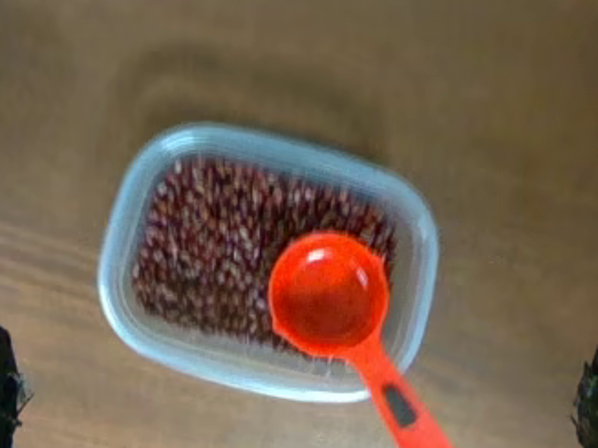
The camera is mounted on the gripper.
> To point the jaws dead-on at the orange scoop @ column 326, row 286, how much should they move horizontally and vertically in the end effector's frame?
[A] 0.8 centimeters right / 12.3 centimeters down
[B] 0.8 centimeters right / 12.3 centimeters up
[A] 0.8 centimeters right / 12.3 centimeters down
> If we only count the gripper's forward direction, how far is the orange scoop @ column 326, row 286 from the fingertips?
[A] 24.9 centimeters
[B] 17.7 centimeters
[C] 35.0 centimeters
[B] 17.7 centimeters
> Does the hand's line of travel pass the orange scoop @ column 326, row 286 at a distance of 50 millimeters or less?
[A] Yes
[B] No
[B] No
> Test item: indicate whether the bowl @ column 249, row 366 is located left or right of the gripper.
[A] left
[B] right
[A] left
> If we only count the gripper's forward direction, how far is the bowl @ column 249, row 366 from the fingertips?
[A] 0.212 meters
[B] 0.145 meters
[B] 0.145 meters
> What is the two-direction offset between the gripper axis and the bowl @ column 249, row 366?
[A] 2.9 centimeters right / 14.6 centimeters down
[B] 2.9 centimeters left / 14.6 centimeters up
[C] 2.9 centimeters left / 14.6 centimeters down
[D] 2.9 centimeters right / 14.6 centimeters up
[C] 2.9 centimeters left / 14.6 centimeters down
